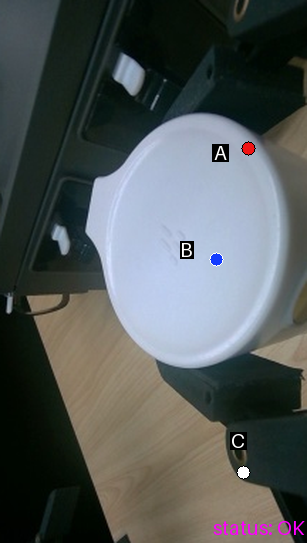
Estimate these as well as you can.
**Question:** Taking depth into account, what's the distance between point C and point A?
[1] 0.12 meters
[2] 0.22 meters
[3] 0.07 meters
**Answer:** [3]

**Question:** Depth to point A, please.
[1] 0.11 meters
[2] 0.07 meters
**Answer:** [2]

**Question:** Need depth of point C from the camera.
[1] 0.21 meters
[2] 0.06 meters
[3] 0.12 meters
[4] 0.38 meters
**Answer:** [2]

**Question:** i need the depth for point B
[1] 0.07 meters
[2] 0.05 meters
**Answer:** [1]

